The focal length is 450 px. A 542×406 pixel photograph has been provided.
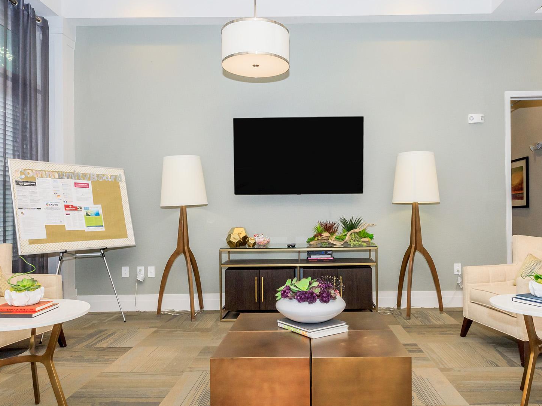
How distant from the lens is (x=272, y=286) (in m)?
4.25

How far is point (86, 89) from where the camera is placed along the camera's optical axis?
484 centimetres

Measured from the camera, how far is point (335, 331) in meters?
2.15

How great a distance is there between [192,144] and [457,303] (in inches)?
125

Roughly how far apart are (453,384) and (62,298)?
3.28 meters

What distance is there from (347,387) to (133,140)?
3730 mm

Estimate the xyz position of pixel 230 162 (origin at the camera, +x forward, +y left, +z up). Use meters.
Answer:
(4.75, 0.41, 0.43)

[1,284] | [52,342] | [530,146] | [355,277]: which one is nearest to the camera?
[52,342]

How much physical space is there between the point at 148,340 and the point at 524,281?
112 inches

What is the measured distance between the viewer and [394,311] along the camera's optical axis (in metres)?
4.41

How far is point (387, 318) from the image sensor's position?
4.13 m

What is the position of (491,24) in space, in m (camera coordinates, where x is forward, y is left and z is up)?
(4.56, -2.29, 1.86)

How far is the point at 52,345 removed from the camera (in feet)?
7.41

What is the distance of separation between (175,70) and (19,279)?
2.75 m

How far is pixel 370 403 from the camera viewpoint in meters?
1.83

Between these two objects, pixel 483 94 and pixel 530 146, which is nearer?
pixel 483 94

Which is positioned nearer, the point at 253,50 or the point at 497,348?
the point at 253,50

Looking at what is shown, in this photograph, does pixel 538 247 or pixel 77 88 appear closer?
pixel 538 247

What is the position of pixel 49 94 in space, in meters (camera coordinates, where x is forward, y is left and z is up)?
(4.66, 2.20, 1.09)

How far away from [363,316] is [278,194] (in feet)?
7.75

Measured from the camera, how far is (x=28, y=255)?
3.89m

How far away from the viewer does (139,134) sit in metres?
4.81

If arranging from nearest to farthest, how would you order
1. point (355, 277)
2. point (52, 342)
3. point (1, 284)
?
point (52, 342), point (1, 284), point (355, 277)
